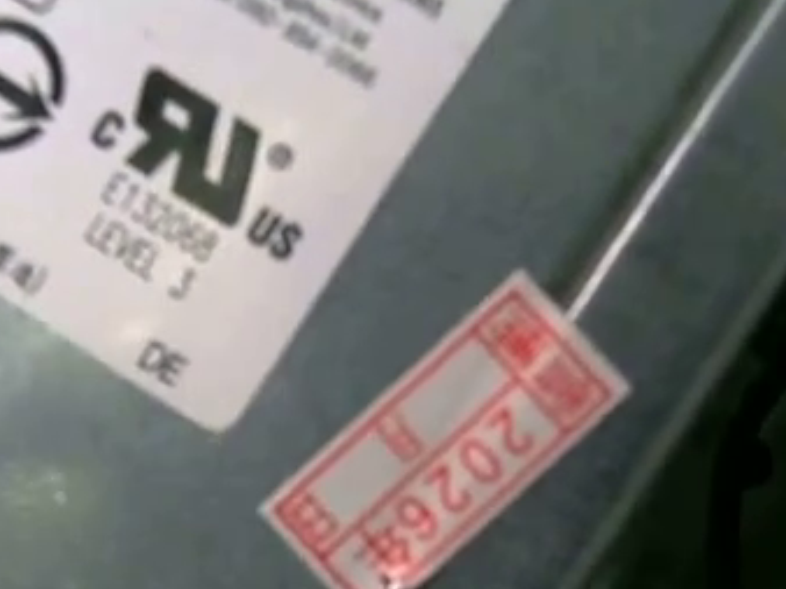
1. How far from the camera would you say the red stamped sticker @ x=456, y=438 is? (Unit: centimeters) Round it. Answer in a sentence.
The red stamped sticker @ x=456, y=438 lies at roughly 4 cm from the camera.
